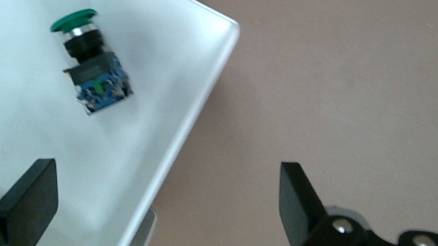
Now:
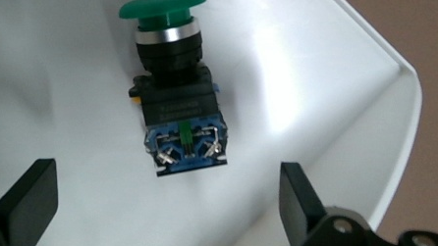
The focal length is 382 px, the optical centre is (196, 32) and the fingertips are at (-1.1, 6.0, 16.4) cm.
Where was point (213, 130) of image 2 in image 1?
[112, 81]
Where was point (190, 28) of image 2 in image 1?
[87, 27]
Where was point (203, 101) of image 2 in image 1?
[101, 64]
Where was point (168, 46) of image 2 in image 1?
[76, 39]
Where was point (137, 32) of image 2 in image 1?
[62, 37]
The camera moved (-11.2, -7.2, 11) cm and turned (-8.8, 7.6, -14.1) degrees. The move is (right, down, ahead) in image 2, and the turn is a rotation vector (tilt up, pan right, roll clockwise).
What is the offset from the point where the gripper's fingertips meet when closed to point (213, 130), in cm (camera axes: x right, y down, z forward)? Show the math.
Match in image 1: (112, 81)
Lens distortion: small
With the camera's turn undone = (112, 81) rotated by (8.8, -7.6, 14.1) degrees = (55, -6)
Disparity in x = 55 - 213 = -158 px
Pixels from centre = 55 - 196 = -141 px
Depth = (focal length * move right - pixels from centre * move ahead) / disparity = (382 * (-11.2) - (-141) * 11) / (-158) = (-4278.4 - (-1551)) / (-158) = -2727.4 / (-158) = 17.3 cm
Right of the camera = (x - centre x) * depth / focal length = (213 - 196) * 17.3 / 382 = 0.8 cm
Down from the camera = (y - centre y) * depth / focal length = (130 - 32) * 17.3 / 382 = 4.4 cm
From the fingertips = (right, down, depth) - fingertips = (0.8, 4.4, 17.3) - (-1.1, 6.0, 16.4) = (1.9, -1.6, 0.9) cm
Between the fingers? maybe
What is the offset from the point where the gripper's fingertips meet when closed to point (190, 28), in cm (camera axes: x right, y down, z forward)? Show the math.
Match in image 1: (87, 27)
Lens distortion: small
With the camera's turn undone = (87, 27) rotated by (8.8, -7.6, 14.1) degrees = (40, -68)
Disparity in x = 40 - 190 = -150 px
Pixels from centre = 40 - 196 = -156 px
Depth = (focal length * move right - pixels from centre * move ahead) / disparity = (382 * (-11.2) - (-156) * 11) / (-150) = (-4278.4 - (-1716)) / (-150) = -2562.4 / (-150) = 17.1 cm
Right of the camera = (x - centre x) * depth / focal length = (190 - 196) * 17.1 / 382 = -0.3 cm
Down from the camera = (y - centre y) * depth / focal length = (28 - 32) * 17.1 / 382 = -0.2 cm
From the fingertips = (right, down, depth) - fingertips = (-0.3, -0.2, 17.1) - (-1.1, 6.0, 16.4) = (0.8, -6.2, 0.7) cm
Between the fingers? no
